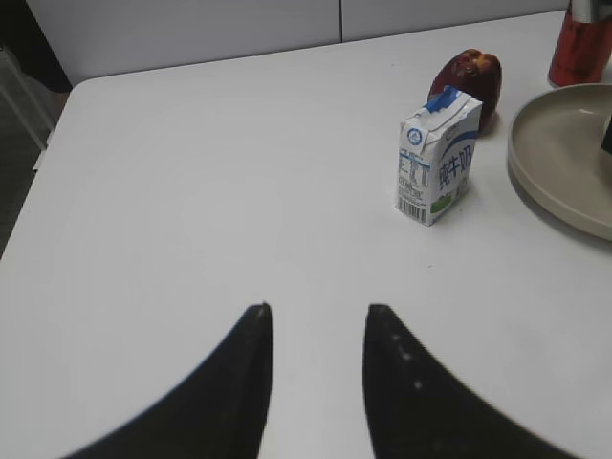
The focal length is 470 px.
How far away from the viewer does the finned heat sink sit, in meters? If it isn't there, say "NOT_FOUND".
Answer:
NOT_FOUND
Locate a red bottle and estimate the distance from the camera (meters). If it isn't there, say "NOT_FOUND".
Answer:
(583, 43), 0.481 m
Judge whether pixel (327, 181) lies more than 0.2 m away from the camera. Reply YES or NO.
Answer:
YES
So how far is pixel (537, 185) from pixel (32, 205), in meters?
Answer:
0.492
